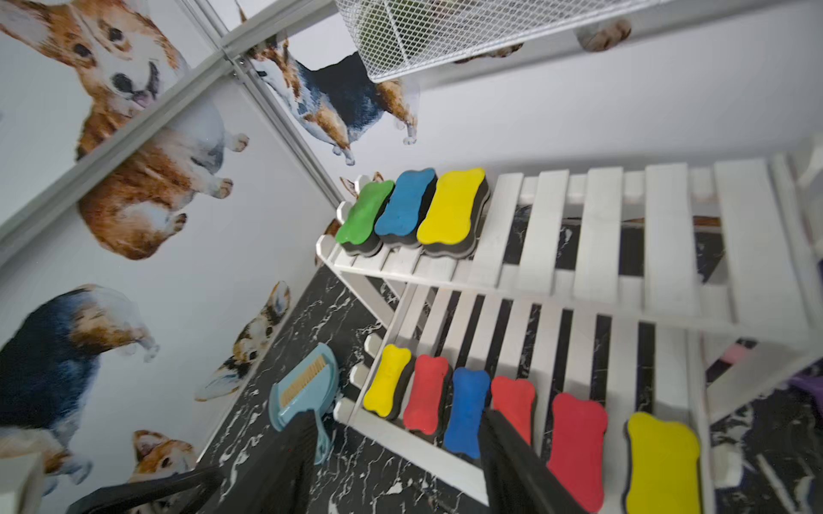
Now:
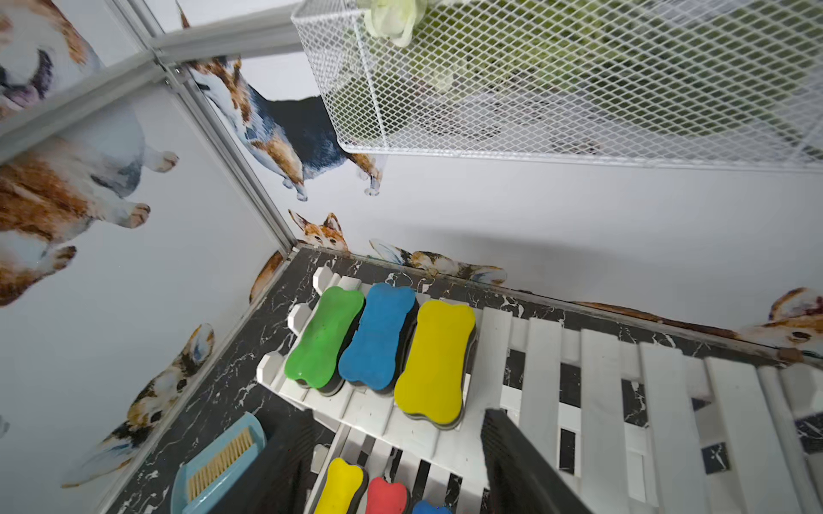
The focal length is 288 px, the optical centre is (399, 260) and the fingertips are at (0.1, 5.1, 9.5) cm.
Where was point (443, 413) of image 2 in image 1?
[454, 235]
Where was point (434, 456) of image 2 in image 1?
[453, 279]
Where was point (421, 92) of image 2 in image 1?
[438, 12]
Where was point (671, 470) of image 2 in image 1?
[661, 247]
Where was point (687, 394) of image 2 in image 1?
[687, 193]
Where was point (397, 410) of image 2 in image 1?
[422, 256]
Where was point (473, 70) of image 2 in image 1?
out of view
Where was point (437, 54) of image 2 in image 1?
out of view
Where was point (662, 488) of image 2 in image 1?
[650, 261]
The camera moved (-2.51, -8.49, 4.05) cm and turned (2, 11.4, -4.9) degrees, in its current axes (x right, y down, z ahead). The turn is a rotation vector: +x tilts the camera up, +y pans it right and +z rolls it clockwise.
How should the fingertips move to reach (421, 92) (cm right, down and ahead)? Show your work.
Match in image 1: (438, 12)
Lens distortion: small, but non-square pixels can throw off triangulation
Depth: about 23.4 cm
Right of the camera: about 1.8 cm
Down from the camera: about -12.7 cm
Offset = (right, down, depth) - fingertips = (1.8, -12.7, 23.4) - (0.1, 5.1, 9.5) = (1.7, -17.8, 13.9) cm
Between the fingers? no
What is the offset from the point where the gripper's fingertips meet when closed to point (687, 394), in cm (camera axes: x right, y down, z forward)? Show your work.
Match in image 1: (687, 193)
Lens distortion: small, but non-square pixels can throw off triangulation
Depth: about 15.7 cm
Right of the camera: about 15.8 cm
Down from the camera: about 6.8 cm
Offset = (right, down, depth) - fingertips = (15.8, 6.8, 15.7) - (0.1, 5.1, 9.5) = (15.7, 1.7, 6.2) cm
Between the fingers? no
